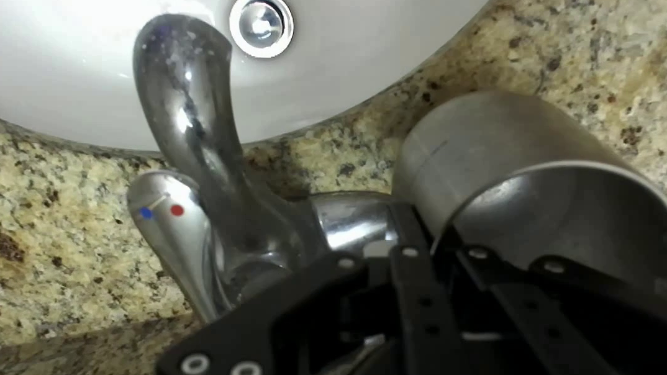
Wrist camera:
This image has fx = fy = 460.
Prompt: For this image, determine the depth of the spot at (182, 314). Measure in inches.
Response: Approx. 12.6 in.

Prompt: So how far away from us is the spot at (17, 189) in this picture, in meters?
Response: Approx. 0.279 m.

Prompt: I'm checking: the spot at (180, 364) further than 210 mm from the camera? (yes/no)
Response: No.

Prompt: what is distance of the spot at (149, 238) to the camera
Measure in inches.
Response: Approx. 6.0 in.

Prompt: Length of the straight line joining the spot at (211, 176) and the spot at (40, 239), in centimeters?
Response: Approx. 17.4 cm.

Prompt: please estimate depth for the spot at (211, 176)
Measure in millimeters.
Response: Approx. 191 mm.

